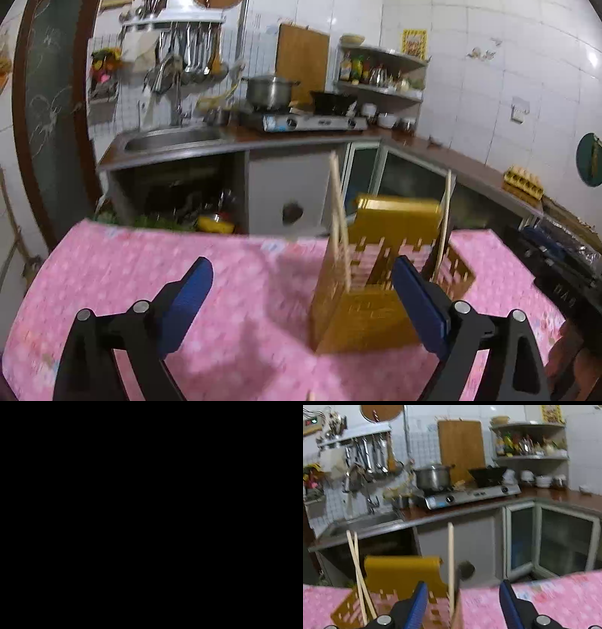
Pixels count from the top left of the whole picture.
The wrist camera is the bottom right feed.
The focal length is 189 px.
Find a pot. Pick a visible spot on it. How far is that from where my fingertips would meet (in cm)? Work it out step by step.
Where the fingertips would meet: pixel (463, 586), depth ≈ 12.9 cm
Pot: pixel (432, 476), depth ≈ 116.8 cm
Forward = object depth - fingertip depth = 116.8 - 12.9 = 103.9 cm
Right of the fingertips ≈ -18.9 cm
Down from the fingertips ≈ -41.2 cm
Total distance = √(forward² + right² + down²) = √(103.9² + (-18.9)² + (-41.2)²) = 113.4 cm
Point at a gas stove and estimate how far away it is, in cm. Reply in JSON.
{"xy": [470, 495], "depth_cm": 116.7}
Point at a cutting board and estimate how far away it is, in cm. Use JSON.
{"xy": [461, 449], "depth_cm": 154.0}
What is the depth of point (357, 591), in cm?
22.6
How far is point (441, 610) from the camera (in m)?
0.233
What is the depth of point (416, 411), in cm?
129.3
